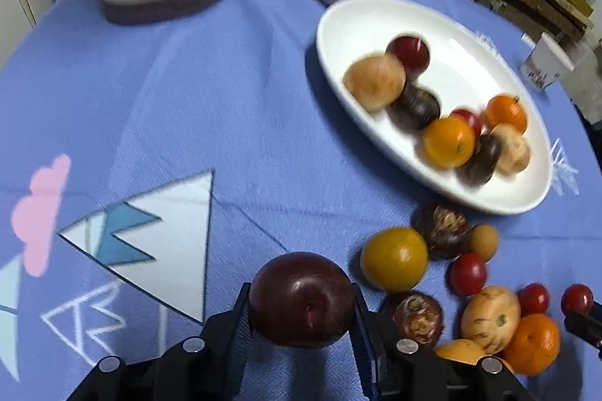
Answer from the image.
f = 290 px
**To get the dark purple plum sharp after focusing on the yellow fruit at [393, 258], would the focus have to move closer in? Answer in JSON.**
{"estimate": "yes"}

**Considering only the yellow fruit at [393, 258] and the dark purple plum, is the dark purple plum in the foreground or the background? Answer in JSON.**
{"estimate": "the foreground"}

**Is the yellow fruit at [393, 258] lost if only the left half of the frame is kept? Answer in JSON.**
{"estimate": "yes"}

